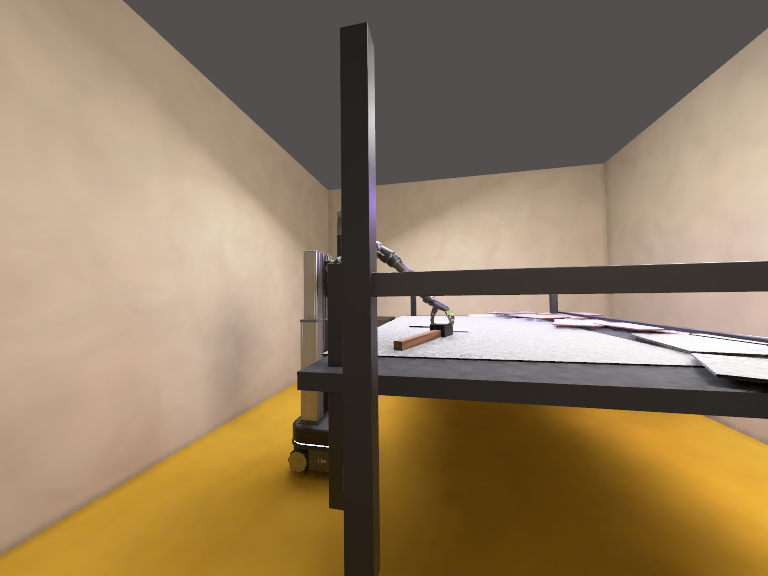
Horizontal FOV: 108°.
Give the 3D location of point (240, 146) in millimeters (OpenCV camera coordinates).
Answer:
(-1207, -1190, 2351)

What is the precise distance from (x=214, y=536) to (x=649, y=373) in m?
1.610

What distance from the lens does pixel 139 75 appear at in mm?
1569

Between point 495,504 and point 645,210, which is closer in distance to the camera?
point 495,504

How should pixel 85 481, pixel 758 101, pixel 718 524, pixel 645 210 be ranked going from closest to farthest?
1. pixel 718 524
2. pixel 85 481
3. pixel 758 101
4. pixel 645 210

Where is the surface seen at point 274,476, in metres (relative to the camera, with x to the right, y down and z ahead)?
(-0.585, 1.007, 1.493)

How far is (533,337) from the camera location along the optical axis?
1271mm

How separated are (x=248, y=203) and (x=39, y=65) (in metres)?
1.303

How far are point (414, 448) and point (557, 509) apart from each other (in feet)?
2.535

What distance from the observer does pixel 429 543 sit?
1.076 metres

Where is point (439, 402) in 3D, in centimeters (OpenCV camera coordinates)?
(49.8, 102.6, 250.7)

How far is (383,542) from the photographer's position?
1.083 meters

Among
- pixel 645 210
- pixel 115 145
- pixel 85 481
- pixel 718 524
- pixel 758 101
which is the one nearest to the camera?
pixel 718 524

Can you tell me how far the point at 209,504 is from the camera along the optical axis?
1.295 metres

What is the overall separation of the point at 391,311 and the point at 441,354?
9.796 ft

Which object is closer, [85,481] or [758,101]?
[85,481]

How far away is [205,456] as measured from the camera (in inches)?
66.60

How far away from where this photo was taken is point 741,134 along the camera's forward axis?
1.855 metres

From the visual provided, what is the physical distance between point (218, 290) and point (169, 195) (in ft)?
2.292

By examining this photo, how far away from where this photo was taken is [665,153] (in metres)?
2.484

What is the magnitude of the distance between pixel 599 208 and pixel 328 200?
3.548 meters

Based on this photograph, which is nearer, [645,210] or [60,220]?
[60,220]

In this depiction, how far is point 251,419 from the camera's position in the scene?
7.227ft
